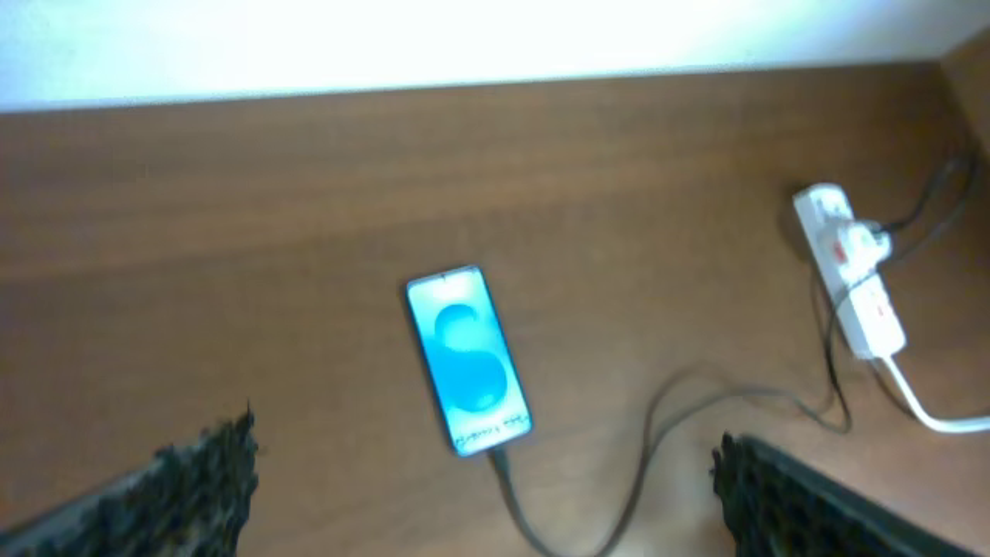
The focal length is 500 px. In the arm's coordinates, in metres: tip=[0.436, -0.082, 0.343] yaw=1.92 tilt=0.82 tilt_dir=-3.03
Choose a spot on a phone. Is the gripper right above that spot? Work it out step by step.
Phone: pixel (466, 350)
Spot straight below the gripper: (389, 453)
Error right in the picture ≈ 0.061 m
Error up in the picture ≈ 0.089 m
Picture right, in the arm's axes = (cos(yaw), sin(yaw)) = (cos(1.92), sin(1.92)) = (-0.342, 0.940)
Picture up, in the arm's axes = (-sin(yaw), cos(yaw)) = (-0.940, -0.342)
Move = error right · picture right + error up · picture up = 0.061 · (-0.342, 0.940) + 0.089 · (-0.940, -0.342) = (-0.105, 0.027) m
Goal = tip + move = (0.436, -0.082) + (-0.105, 0.027) = (0.331, -0.055) m
Length of the move = √((-0.105)² + 0.027²) = 0.108 m
Lined up (within 0.02 m)? 0.108 ≥ 0.02, so no
